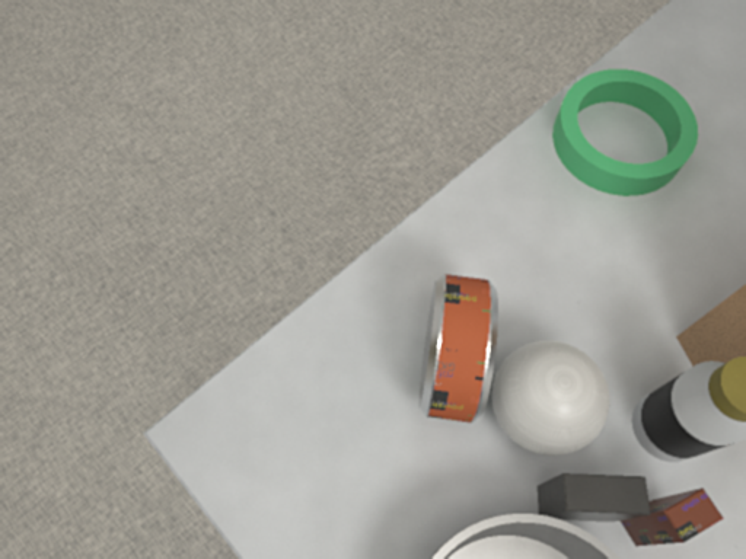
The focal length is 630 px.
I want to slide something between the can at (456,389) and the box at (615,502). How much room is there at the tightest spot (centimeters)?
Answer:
5.1
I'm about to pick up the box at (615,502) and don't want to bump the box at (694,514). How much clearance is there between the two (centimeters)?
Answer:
0.4
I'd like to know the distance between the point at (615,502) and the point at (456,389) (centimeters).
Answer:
9.9
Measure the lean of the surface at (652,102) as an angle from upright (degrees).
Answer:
0
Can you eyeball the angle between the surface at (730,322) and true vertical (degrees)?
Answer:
0
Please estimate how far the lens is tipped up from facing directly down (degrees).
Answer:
25
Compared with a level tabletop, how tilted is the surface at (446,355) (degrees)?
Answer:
26
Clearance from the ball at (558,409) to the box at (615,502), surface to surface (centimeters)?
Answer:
1.3
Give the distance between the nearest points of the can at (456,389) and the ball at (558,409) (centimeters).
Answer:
0.7
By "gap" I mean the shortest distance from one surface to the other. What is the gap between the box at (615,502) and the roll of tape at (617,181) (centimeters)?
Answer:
21.2
